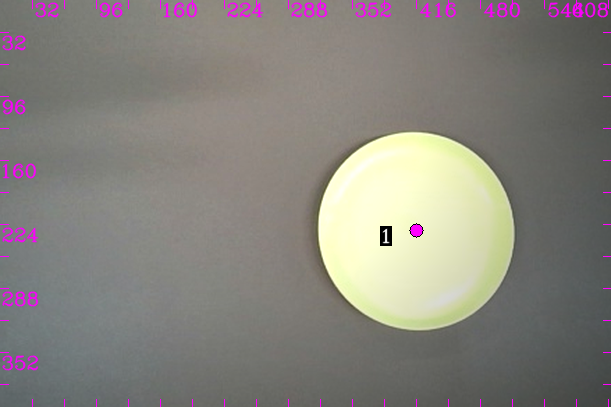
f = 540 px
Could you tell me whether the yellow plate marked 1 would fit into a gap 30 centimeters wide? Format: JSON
{"estimate": true}
